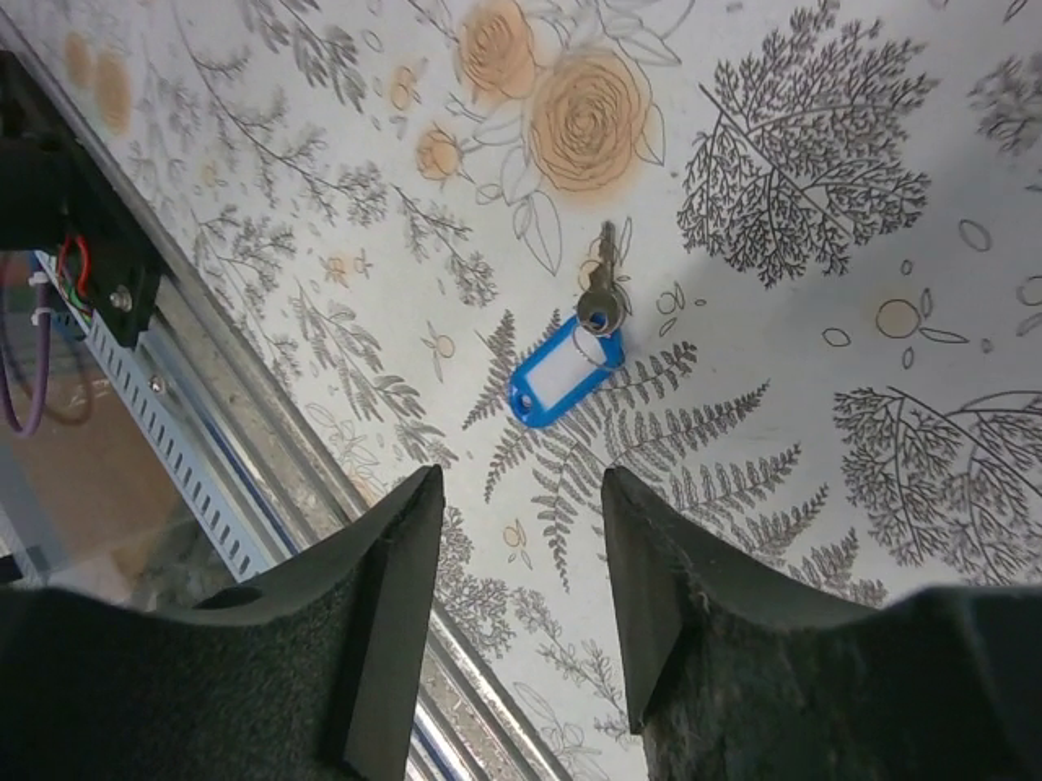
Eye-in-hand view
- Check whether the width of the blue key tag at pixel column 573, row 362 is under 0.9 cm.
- No
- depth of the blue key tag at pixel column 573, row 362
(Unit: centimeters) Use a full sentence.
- Seen from the camera, the blue key tag at pixel column 573, row 362 lies at a depth of 20 cm.
